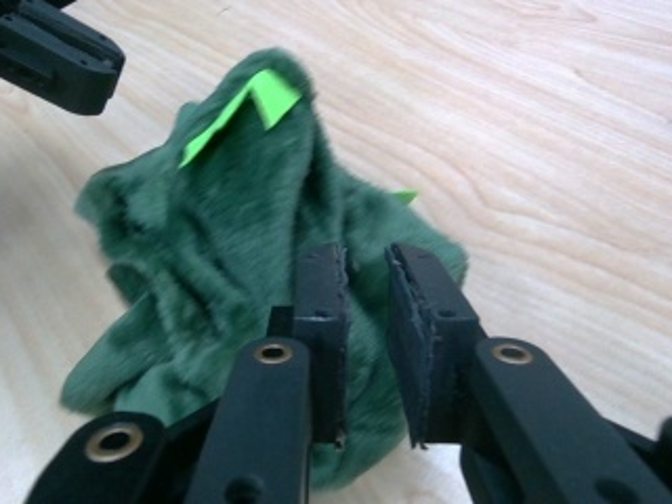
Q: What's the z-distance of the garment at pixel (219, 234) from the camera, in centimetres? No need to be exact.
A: 13
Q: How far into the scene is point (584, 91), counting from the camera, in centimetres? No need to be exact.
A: 25
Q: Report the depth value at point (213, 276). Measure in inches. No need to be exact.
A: 5
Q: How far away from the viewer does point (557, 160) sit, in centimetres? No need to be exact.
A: 22
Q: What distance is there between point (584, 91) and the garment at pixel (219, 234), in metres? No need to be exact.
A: 0.22
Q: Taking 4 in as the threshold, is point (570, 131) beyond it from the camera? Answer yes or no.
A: Yes
